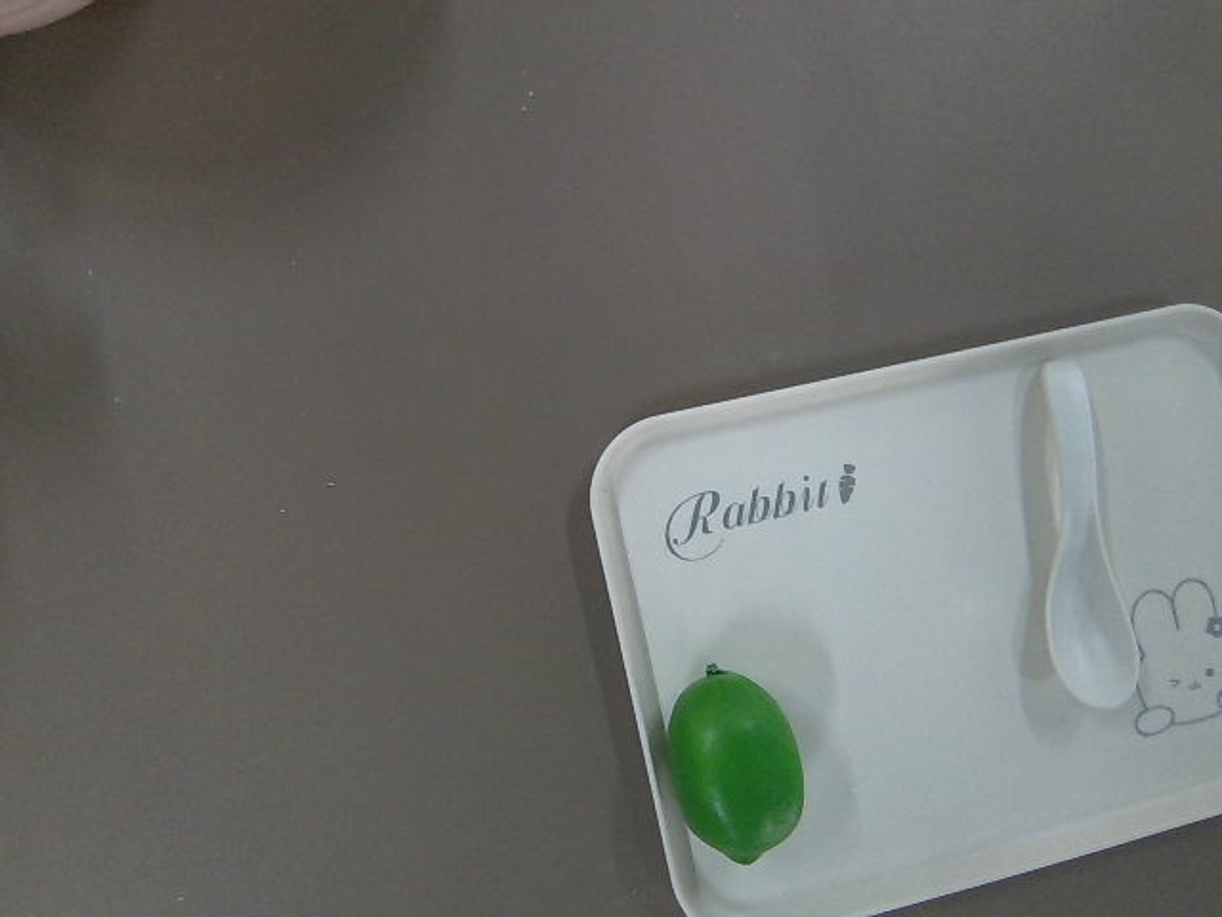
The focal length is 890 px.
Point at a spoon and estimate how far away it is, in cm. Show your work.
Pixel: (1093, 644)
Edges: (1040, 374), (1105, 708)
Size in the image = √((1105 − 1040)² + (708 − 374)²) = 340 px
Physical size ≈ 14.6 cm
Depth = focal length × physical size ÷ size in the image = 890 × 14.6 ÷ 340 = 38.2 cm
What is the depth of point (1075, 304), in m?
0.401
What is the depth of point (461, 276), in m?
0.373
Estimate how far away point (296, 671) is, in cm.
36.0
